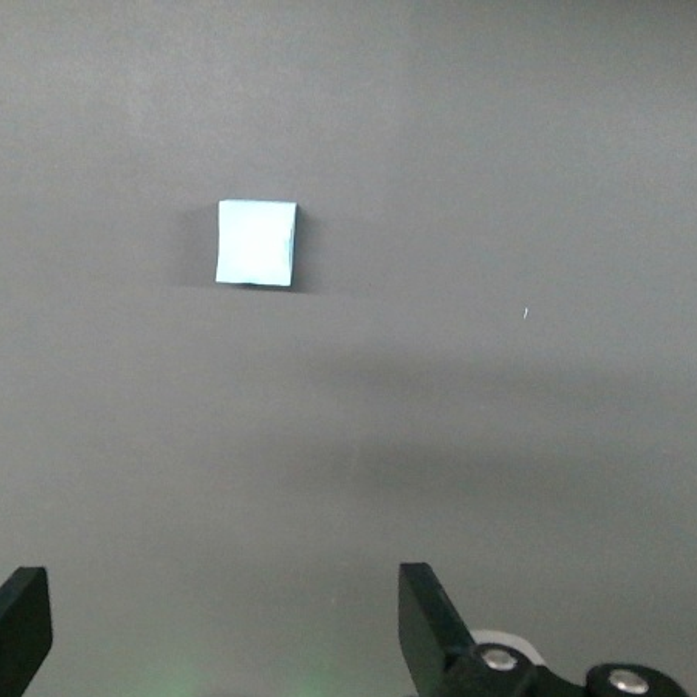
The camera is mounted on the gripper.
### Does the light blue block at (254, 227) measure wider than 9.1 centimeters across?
no

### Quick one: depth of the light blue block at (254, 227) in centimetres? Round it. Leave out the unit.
50

